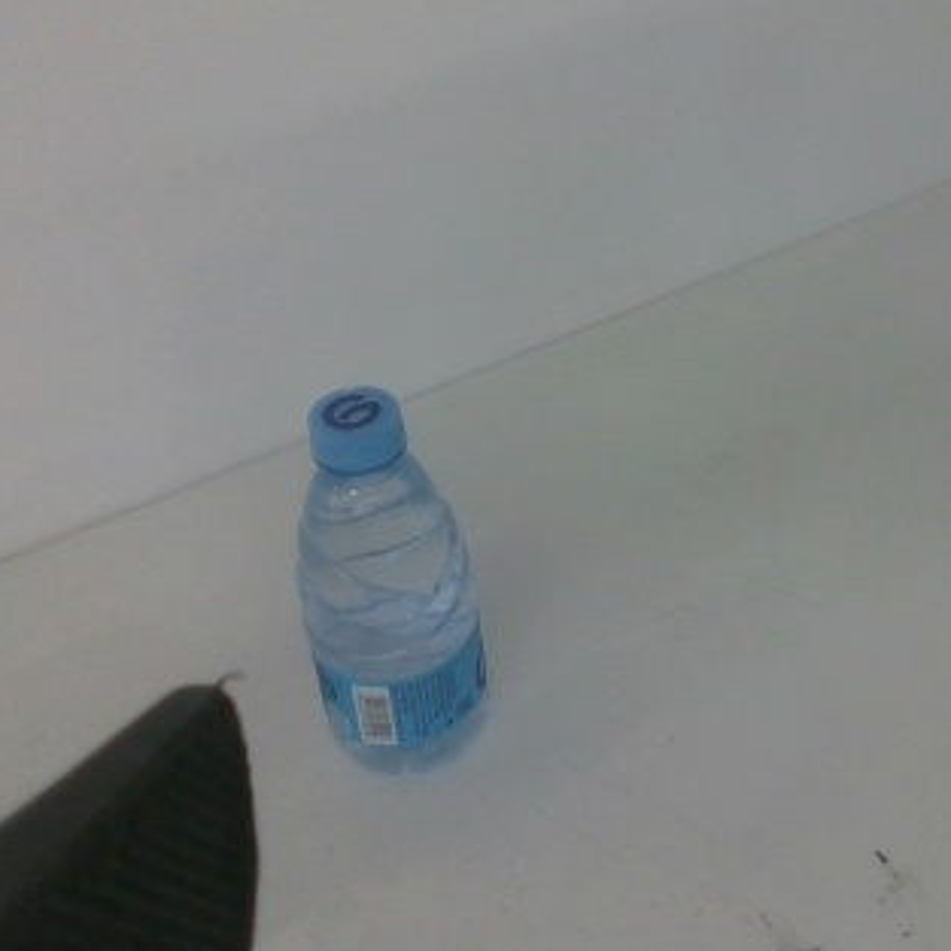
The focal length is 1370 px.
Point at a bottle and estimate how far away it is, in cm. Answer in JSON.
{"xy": [387, 587], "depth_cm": 48.2}
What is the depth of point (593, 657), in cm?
59.7
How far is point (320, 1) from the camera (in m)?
0.60
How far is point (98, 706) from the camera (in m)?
0.59
